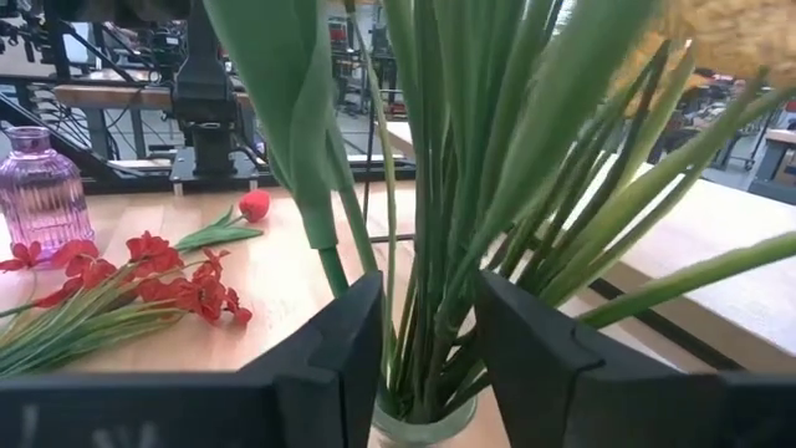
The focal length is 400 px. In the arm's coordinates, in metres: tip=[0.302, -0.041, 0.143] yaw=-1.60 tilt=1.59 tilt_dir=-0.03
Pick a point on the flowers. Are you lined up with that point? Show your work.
Flowers: at (484, 187)
Where the gripper would land, going straight down: (426, 377)
Error right in the picture ~ 0.011 m
Error up in the picture ~ 0.005 m
Picture right, in the arm's axes = (cos(yaw), sin(yaw)) = (cos(-1.60), sin(-1.60)) = (-0.029, -1.000)
Picture up, in the arm's axes = (-sin(yaw), cos(yaw)) = (1.000, -0.029)
Move = error right * picture right + error up * picture up = 0.011 * (-0.029, -1.000) + 0.005 * (1.000, -0.029) = (0.005, -0.011) m
New position = tip + move = (0.302, -0.041) + (0.005, -0.011) = (0.307, -0.052) m
Distance to move = sqrt(0.005**2 + (-0.011)**2) = 0.012 m
Lined up (within 0.02 m)? 0.012 < 0.02, so yes
